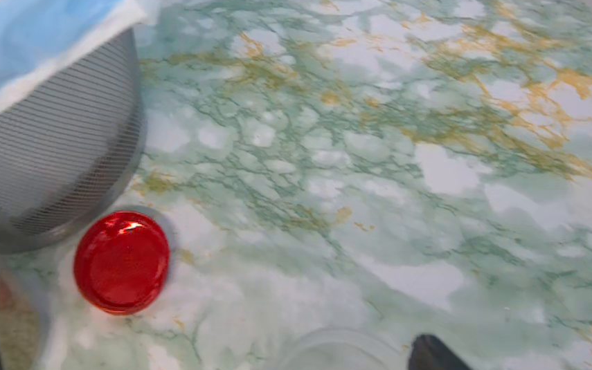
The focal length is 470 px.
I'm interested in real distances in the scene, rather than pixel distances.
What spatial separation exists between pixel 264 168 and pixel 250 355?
128 millimetres

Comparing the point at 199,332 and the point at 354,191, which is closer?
the point at 199,332

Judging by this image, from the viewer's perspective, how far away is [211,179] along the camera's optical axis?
14.26 inches

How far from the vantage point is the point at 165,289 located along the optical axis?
1.041ft

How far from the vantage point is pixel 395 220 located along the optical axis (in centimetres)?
37.0

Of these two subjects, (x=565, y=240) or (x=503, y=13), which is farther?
(x=503, y=13)

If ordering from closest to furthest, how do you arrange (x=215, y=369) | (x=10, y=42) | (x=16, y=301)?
1. (x=10, y=42)
2. (x=16, y=301)
3. (x=215, y=369)

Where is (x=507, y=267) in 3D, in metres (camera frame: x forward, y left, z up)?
(0.365, -0.134, -0.047)

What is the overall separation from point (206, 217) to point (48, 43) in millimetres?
225

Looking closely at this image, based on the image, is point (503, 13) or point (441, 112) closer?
point (441, 112)

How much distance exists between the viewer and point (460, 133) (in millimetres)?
418

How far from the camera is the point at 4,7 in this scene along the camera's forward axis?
11.4 centimetres

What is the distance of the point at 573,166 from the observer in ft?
1.364

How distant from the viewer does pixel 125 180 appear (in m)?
0.346

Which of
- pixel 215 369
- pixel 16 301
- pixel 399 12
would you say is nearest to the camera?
pixel 16 301

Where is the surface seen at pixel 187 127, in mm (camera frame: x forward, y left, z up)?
(383, 92, 46)

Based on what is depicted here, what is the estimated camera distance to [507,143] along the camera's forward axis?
0.419 m

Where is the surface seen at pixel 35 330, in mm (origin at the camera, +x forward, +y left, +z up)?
(275, 160, -84)

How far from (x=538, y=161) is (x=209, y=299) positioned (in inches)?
10.76

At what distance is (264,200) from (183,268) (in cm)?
7.8

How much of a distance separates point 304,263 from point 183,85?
0.589 feet

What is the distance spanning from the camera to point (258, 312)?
1.055 ft

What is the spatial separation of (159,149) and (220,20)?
0.158 m
